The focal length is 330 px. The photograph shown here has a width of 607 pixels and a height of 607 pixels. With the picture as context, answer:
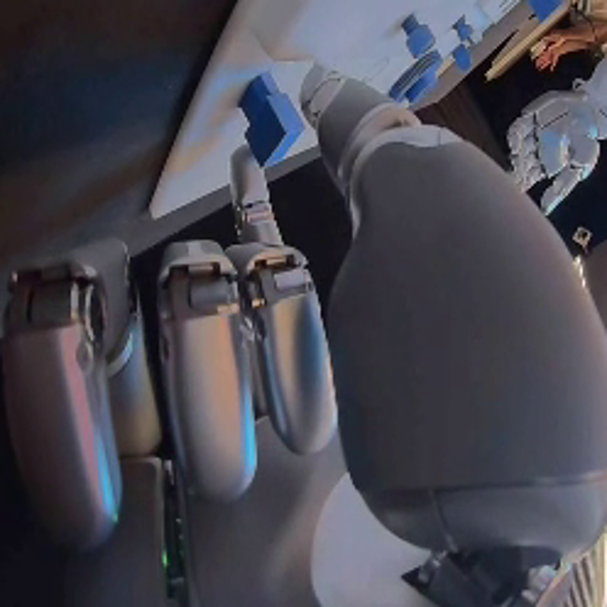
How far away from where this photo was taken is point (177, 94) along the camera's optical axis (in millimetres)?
105

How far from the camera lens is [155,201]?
0.158 m

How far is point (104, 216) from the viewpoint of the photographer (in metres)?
0.140

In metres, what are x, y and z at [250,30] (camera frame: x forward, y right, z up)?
(0.085, -0.018, 0.065)

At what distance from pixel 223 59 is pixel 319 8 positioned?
3.6cm

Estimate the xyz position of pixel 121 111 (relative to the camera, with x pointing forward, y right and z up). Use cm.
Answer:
(9.2, -6.2, 4.7)

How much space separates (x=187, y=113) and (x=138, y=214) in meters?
0.072

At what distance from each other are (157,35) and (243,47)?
3.0cm

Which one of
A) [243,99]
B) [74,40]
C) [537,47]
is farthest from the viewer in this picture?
[537,47]

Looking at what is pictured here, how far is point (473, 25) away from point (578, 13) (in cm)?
156.8

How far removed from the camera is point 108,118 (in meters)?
0.090

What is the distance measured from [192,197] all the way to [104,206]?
59mm

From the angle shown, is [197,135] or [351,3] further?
[197,135]

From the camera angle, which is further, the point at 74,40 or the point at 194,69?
the point at 194,69

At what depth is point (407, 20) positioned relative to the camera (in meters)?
0.117

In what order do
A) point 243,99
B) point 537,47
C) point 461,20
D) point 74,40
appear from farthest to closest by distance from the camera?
point 537,47, point 461,20, point 243,99, point 74,40

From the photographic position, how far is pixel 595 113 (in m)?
0.281

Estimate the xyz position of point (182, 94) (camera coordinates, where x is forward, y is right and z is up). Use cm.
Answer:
(10.6, -4.6, 5.9)

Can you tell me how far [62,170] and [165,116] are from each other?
41 millimetres

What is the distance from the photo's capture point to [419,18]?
0.129 meters

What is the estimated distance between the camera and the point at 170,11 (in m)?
0.070

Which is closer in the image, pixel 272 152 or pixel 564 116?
pixel 272 152

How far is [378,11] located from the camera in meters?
0.098
